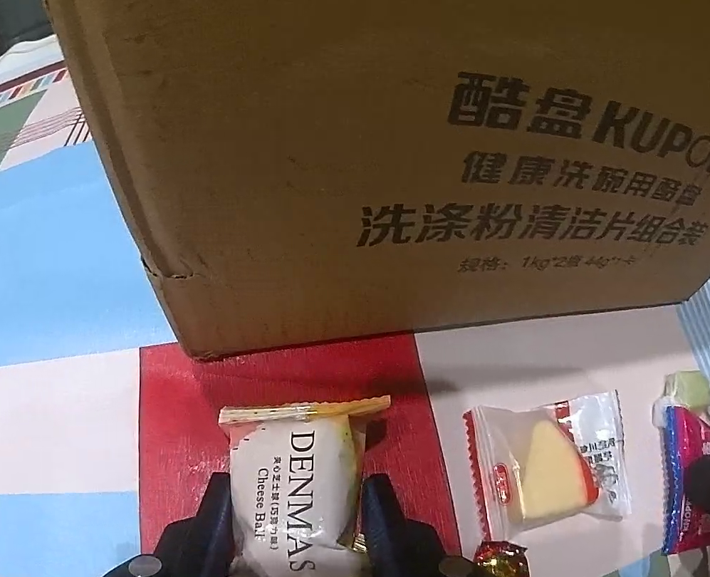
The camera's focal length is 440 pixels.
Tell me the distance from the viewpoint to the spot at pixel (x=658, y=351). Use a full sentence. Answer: Relative to the camera, the spot at pixel (x=658, y=351) sits at a depth of 16 centimeters.
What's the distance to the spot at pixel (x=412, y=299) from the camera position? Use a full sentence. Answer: Along the camera's viewing axis, the spot at pixel (x=412, y=299) is 13 centimeters out.
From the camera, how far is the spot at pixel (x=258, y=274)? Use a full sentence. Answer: Along the camera's viewing axis, the spot at pixel (x=258, y=274) is 11 centimeters out.
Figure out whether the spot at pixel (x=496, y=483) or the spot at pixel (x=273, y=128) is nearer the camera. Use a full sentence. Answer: Of the spot at pixel (x=273, y=128) and the spot at pixel (x=496, y=483), the camera is closer to the spot at pixel (x=273, y=128).
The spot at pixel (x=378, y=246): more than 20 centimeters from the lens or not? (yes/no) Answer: No.
